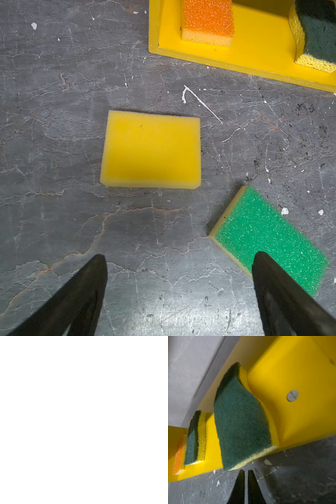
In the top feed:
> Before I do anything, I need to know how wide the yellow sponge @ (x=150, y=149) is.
0.097 meters
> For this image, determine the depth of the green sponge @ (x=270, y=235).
0.201 meters
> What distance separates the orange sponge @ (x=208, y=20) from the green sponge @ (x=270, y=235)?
0.258 meters
